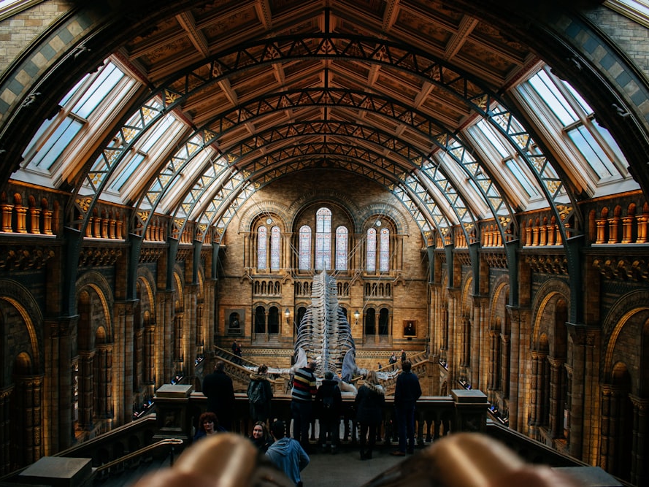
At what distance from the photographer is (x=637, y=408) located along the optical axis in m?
11.2

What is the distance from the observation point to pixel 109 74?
36.4 ft

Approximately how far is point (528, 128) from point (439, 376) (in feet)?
65.5

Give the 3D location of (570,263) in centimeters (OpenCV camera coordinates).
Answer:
(604, 50, 1269)

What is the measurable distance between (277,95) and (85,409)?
432 inches

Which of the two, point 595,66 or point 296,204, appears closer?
point 595,66

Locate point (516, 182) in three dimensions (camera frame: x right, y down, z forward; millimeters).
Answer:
(5959, -1881, 16041)

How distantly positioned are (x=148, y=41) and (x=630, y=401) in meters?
13.3

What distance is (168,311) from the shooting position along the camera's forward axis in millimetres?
21601

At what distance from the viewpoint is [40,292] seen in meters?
12.3

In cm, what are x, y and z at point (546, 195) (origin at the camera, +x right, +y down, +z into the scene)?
(559, -121, 1302)

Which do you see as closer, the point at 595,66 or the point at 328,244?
the point at 595,66

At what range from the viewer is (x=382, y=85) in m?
16.3

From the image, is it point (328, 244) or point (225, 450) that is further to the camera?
point (328, 244)

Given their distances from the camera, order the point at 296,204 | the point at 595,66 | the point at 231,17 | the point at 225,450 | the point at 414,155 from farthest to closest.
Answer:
1. the point at 296,204
2. the point at 414,155
3. the point at 231,17
4. the point at 595,66
5. the point at 225,450

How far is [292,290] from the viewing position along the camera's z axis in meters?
34.0

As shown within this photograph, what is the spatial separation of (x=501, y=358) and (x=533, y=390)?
3637 millimetres

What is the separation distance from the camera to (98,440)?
871 centimetres

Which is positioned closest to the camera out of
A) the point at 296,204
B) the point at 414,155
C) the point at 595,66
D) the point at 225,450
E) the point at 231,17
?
the point at 225,450

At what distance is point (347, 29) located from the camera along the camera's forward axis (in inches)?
522

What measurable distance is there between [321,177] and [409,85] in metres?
18.9

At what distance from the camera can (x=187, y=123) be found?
51.6 feet

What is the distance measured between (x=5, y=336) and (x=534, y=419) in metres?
14.9
